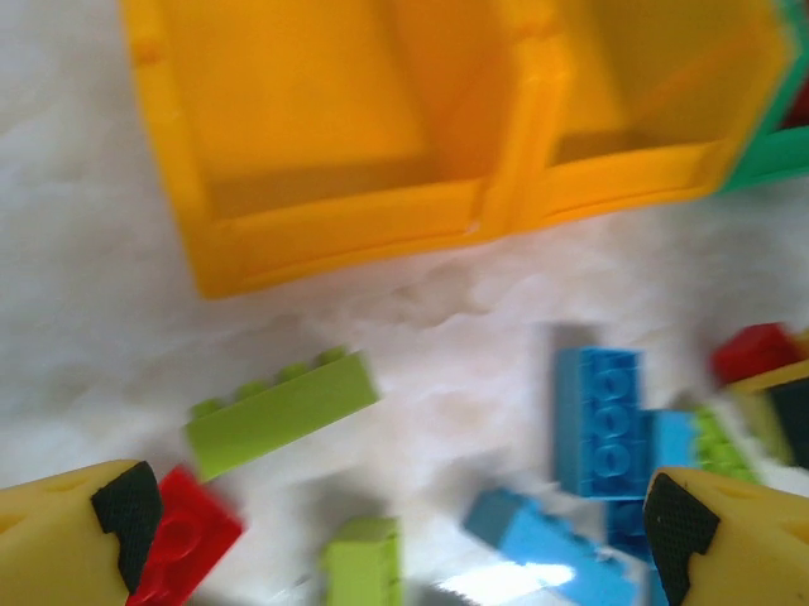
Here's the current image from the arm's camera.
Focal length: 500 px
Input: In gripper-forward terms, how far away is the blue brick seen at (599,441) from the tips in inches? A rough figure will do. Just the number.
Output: 4
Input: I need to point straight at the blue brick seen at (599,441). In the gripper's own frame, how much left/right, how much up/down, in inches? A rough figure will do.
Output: 3 right, 3 down
